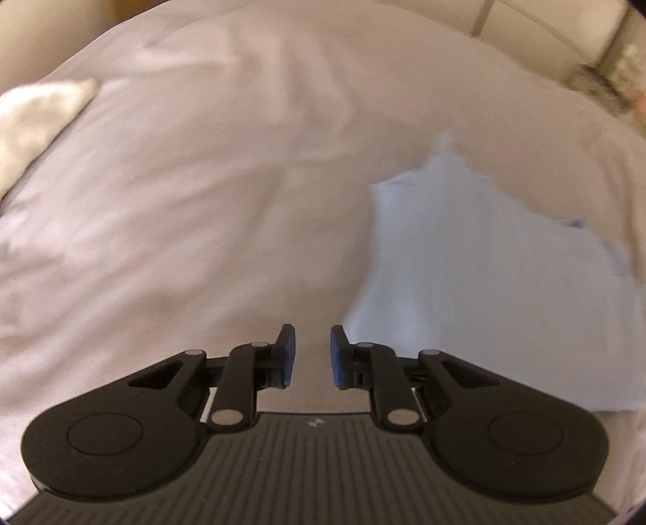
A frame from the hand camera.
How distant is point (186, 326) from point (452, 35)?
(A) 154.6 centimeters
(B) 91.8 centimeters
B
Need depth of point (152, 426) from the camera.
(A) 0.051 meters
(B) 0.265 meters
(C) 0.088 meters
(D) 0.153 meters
A
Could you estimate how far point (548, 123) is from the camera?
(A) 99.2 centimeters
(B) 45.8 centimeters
B
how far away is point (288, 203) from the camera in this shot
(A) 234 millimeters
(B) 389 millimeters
A
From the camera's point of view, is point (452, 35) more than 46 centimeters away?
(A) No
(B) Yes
B
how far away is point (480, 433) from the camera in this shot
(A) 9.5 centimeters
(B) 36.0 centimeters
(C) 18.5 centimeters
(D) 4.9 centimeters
D
